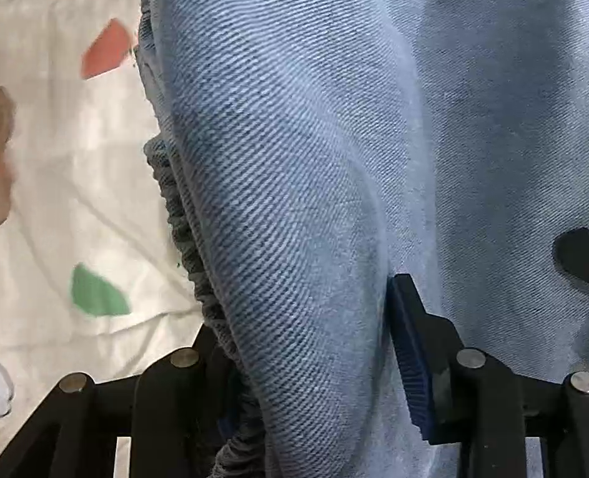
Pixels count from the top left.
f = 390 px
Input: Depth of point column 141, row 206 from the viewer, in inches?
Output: Around 16.0 in.
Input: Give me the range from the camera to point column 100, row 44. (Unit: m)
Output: Around 0.364 m.
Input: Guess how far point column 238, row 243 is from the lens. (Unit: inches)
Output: Around 2.7 in.
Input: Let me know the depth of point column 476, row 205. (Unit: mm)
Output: Around 138 mm.
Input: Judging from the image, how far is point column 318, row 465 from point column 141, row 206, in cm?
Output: Around 38.4 cm.
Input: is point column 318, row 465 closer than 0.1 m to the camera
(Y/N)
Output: Y.
